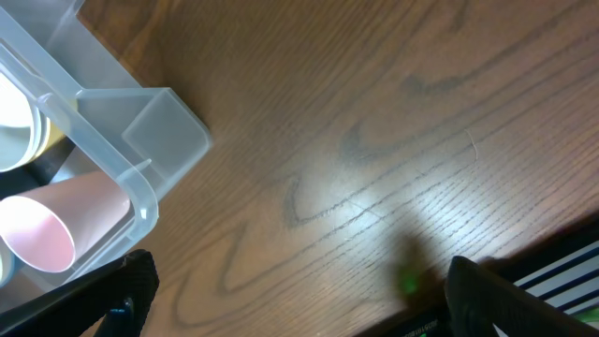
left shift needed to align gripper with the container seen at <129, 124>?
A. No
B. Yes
B.
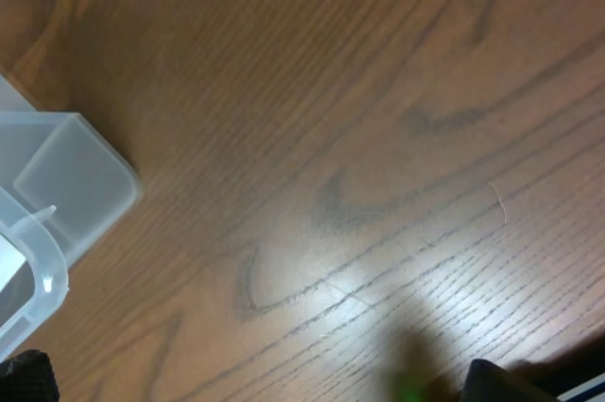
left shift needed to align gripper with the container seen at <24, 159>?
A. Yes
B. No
A.
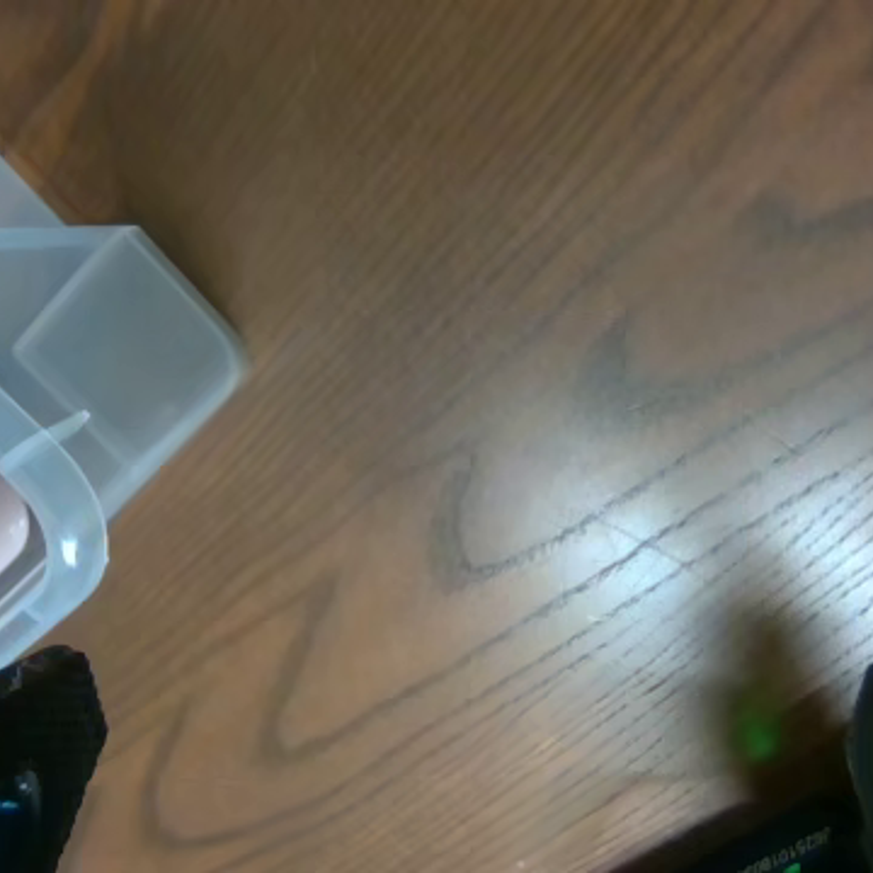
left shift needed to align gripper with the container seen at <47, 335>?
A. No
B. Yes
B.
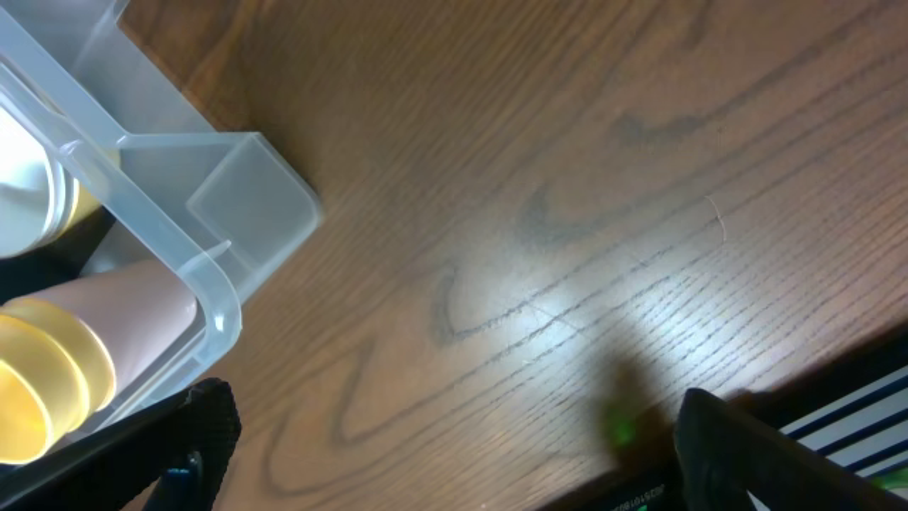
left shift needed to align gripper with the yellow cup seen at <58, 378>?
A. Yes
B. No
A.
